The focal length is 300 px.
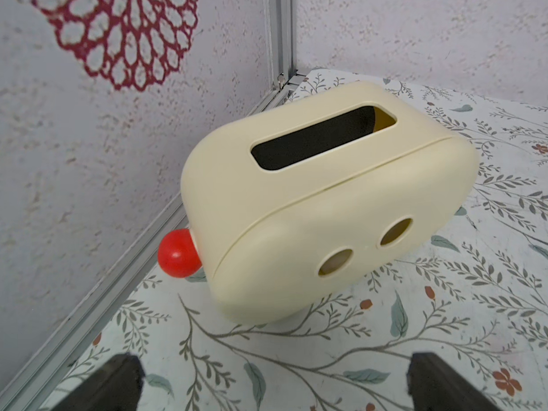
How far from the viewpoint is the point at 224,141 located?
7.57 inches

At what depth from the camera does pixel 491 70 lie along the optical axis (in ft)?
1.235

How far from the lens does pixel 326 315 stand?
0.215 meters

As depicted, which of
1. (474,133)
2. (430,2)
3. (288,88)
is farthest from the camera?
(288,88)

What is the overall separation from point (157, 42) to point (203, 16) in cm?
7.0

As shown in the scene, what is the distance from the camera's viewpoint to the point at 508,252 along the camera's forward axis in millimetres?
234

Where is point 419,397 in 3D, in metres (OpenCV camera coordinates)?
(0.044, 0.054, 0.089)

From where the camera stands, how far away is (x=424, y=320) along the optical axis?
0.207m

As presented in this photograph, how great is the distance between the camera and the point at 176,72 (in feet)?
1.017

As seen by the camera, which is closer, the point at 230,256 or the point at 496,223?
the point at 230,256

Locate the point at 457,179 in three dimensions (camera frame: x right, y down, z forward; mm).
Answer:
(117, -16, 186)

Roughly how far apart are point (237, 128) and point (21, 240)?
0.609 ft

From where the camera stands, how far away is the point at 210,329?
0.709ft

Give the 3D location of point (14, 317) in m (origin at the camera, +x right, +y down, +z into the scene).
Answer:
(-0.205, 0.083, 0.243)

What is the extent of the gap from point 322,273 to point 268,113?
10.6cm

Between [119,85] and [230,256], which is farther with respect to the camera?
[119,85]

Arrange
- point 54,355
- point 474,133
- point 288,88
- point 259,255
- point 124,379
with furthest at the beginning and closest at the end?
point 288,88, point 474,133, point 54,355, point 259,255, point 124,379

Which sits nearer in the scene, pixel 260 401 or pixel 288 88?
pixel 260 401

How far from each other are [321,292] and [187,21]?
278 millimetres

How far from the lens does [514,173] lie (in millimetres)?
288

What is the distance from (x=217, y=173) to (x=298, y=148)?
51 mm

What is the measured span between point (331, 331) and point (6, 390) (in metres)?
0.223

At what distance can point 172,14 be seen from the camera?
286 mm
